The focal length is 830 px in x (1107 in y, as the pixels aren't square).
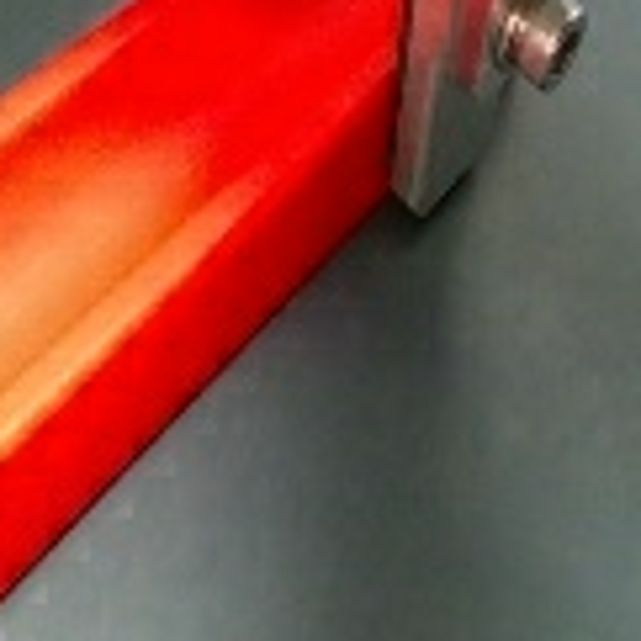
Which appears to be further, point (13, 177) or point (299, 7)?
point (299, 7)

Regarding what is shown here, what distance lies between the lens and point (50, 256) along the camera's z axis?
118mm

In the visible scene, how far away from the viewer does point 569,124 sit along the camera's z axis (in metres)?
0.154

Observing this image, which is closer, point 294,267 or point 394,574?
point 394,574

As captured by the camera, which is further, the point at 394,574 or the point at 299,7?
the point at 299,7

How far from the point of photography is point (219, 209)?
0.124 meters

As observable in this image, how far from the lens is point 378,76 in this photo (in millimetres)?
135

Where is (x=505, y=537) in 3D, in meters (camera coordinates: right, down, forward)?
(0.025, 0.022, 0.117)

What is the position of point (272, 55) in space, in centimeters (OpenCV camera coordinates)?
(-0.8, -3.5, 14.4)

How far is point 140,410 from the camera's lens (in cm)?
11.7

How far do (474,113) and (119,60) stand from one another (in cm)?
5.8

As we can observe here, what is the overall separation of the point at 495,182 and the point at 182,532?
7.1cm

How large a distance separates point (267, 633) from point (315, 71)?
7.1 centimetres

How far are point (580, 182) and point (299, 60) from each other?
5.2 cm

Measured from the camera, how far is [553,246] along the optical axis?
0.141m

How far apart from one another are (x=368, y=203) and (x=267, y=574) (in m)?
0.051

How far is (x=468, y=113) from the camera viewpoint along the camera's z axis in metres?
0.136

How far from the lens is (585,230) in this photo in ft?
0.469

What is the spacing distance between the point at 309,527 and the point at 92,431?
3.2 centimetres

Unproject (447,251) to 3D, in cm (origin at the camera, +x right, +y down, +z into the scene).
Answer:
(2.1, -0.9, 13.9)

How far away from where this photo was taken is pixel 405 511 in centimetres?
11.8
